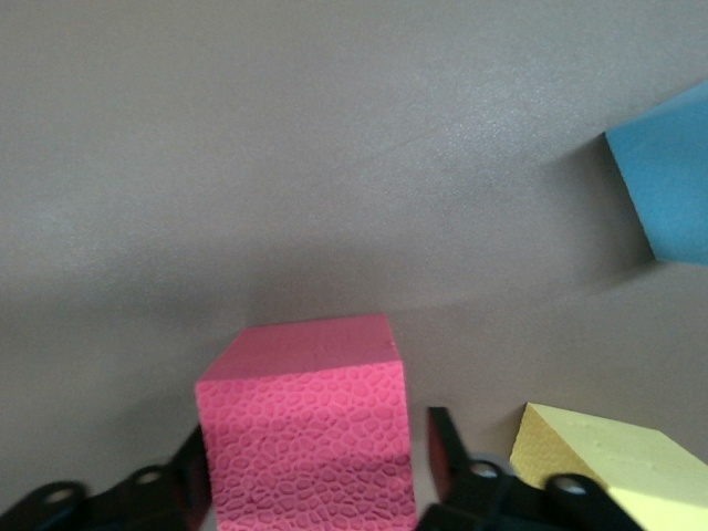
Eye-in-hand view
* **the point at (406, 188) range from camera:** 175 millimeters
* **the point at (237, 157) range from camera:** 171 millimeters
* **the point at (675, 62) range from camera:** 172 millimeters
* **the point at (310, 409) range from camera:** 122 millimeters
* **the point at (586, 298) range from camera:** 183 millimeters
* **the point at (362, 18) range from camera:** 166 millimeters
